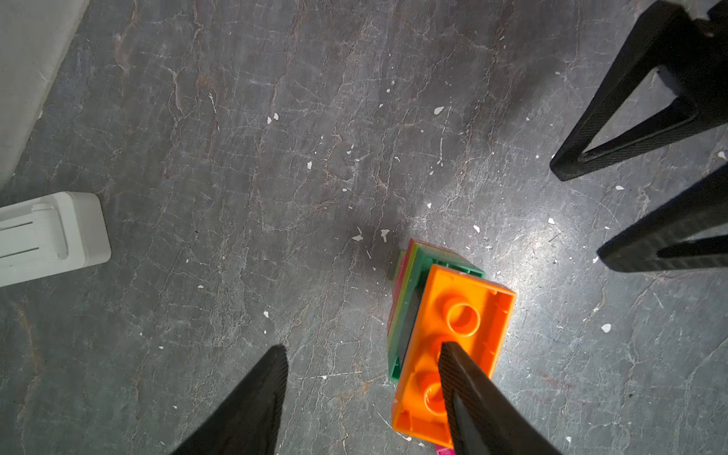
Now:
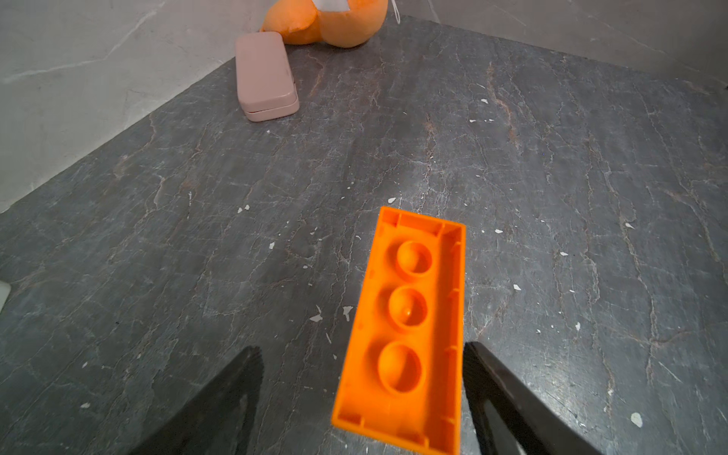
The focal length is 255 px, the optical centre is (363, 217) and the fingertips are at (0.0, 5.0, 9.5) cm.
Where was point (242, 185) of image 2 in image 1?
[264, 85]
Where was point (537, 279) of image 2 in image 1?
[576, 214]
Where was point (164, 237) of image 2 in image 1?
[203, 151]
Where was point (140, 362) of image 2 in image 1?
[226, 261]
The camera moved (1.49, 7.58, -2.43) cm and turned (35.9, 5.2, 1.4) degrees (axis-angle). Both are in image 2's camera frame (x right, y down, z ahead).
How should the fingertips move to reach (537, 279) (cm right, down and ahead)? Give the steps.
In image 1: (576, 214)
Lens distortion: small
With the camera's turn undone = (576, 214) rotated by (-35.9, -5.2, -1.4) degrees = (579, 383)
Parallax in y = 383 - 279 = 104 px
Pixels from centre = 383 - 217 = 166 px
Depth = (focal length * move down - pixels from centre * move ahead) / parallax = (255 * 7.58 - 166 * (-2.43)) / 104 = (1932.9 - (-403.38)) / 104 = 2336.28 / 104 = 22.5 cm
Right of the camera: about 15.4 cm
Down from the camera: about 5.1 cm
From the fingertips = (right, down, depth) - fingertips = (15.4, 5.1, 22.5) - (0.0, 5.0, 9.5) = (15.4, 0.1, 13.0) cm
If I closed now, would that point be between the fingertips? no
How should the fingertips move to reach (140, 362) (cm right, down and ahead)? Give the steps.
In image 1: (226, 261)
Lens distortion: small
With the camera's turn undone = (226, 261) rotated by (-35.9, -5.2, -1.4) degrees = (128, 498)
Parallax in y = 498 - 362 = 136 px
Pixels from centre = 498 - 217 = 281 px
Depth = (focal length * move down - pixels from centre * move ahead) / parallax = (255 * 7.58 - 281 * (-2.43)) / 136 = (1932.9 - (-682.83)) / 136 = 2615.73 / 136 = 19.2 cm
Right of the camera: about -16.9 cm
Down from the camera: about 10.2 cm
From the fingertips = (right, down, depth) - fingertips = (-16.9, 10.2, 19.2) - (0.0, 5.0, 9.5) = (-16.9, 5.2, 9.7) cm
If I closed now, would that point be between the fingertips? no
